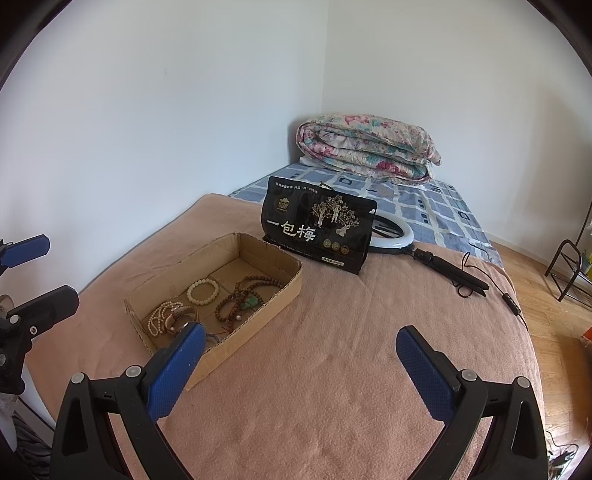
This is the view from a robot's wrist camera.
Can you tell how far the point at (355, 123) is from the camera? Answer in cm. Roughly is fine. 100 cm.
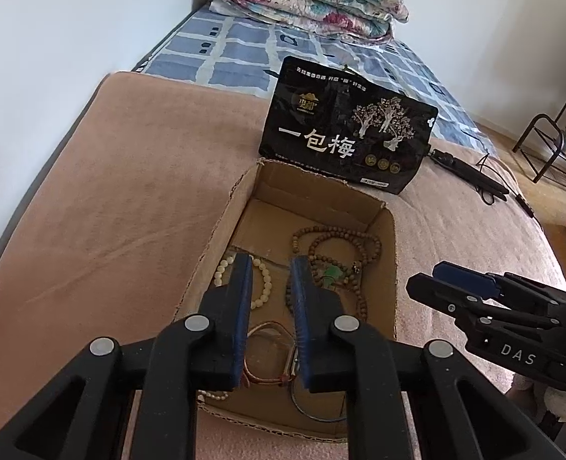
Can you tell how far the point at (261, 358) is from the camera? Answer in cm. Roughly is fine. 27 cm.
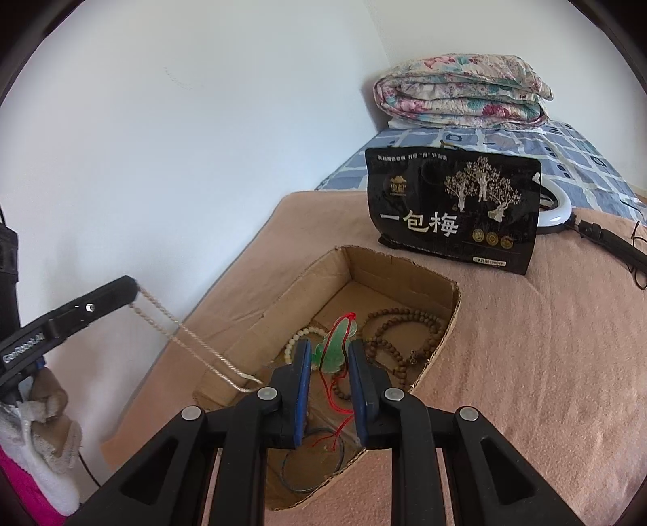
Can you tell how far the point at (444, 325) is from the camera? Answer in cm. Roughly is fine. 24 cm.
